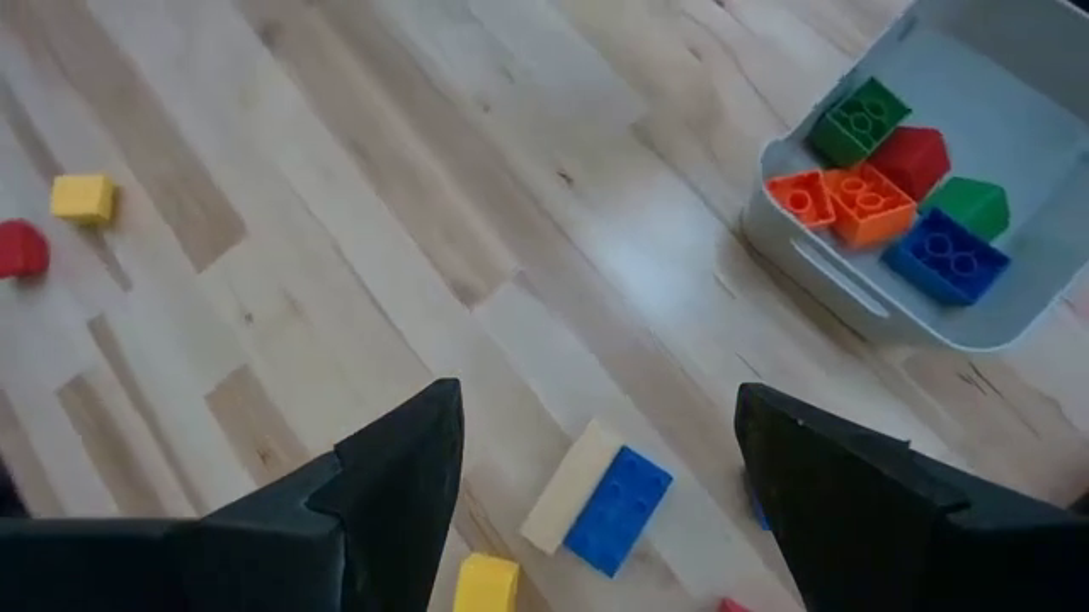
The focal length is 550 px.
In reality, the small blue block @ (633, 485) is 1.2 in wide.
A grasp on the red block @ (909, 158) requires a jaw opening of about 1.5 in.
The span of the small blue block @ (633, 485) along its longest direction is 2.5 in.
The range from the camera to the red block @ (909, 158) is 12.2 in.
